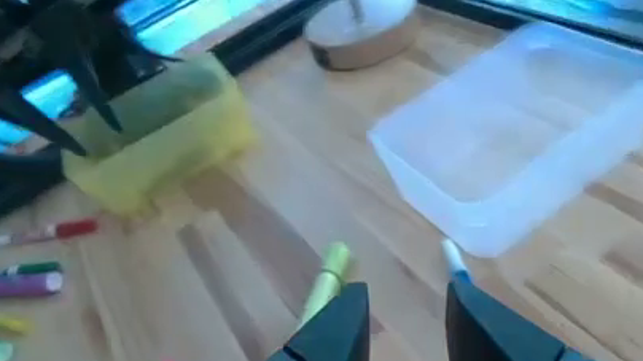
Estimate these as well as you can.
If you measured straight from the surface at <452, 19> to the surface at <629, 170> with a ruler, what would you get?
32.0 cm
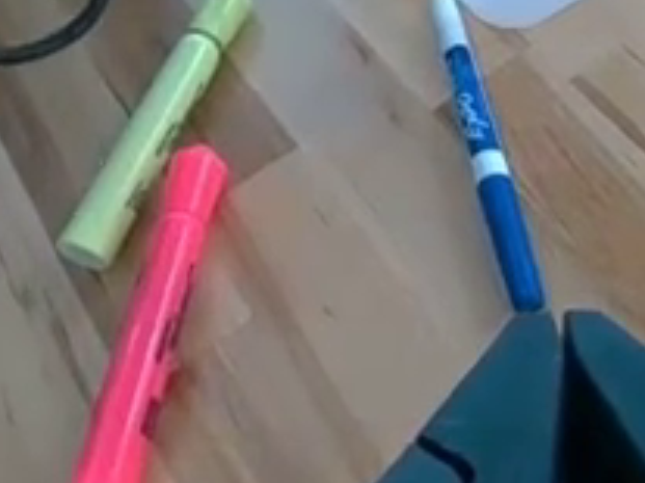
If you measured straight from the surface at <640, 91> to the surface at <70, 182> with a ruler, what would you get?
20.5 cm
